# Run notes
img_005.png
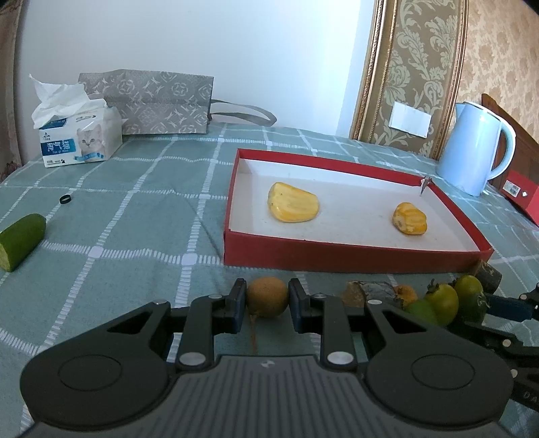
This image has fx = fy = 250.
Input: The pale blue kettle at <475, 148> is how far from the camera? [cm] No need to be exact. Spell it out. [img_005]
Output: forty-five centimetres
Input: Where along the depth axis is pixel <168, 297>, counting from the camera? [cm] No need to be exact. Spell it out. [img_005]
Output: sixteen centimetres
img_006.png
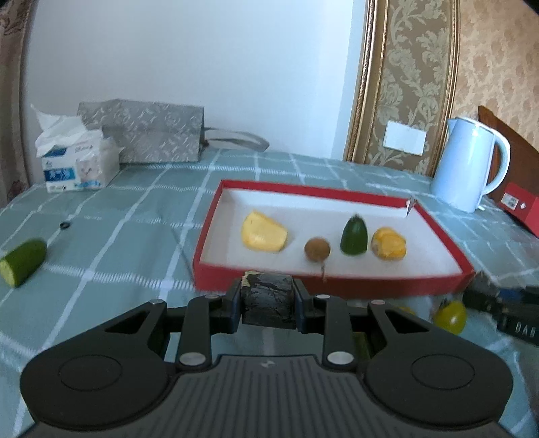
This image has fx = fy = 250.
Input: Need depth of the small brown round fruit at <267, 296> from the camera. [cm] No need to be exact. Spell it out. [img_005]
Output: fourteen centimetres
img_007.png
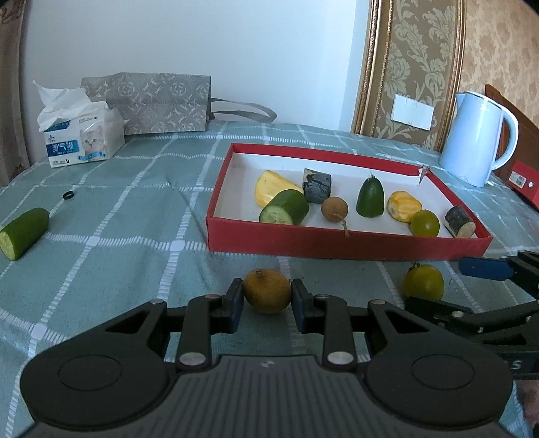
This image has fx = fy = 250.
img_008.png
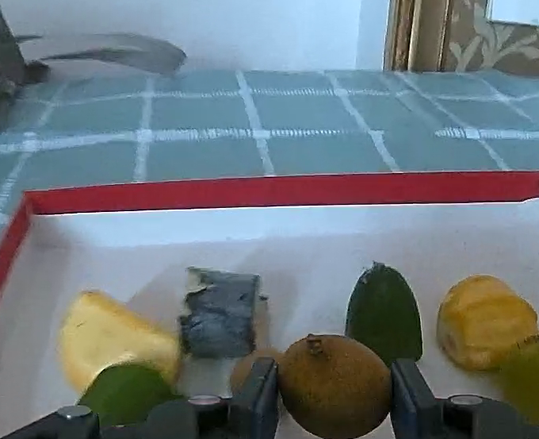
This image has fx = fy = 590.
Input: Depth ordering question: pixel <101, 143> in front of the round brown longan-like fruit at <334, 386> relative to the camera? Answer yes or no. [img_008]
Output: no
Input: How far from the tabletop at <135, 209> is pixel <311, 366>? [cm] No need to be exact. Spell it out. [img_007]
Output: twenty-five centimetres
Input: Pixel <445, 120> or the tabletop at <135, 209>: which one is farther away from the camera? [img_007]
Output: pixel <445, 120>
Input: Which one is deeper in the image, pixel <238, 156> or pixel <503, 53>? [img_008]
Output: pixel <503, 53>
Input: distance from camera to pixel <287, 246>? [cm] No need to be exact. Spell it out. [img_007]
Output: twenty centimetres
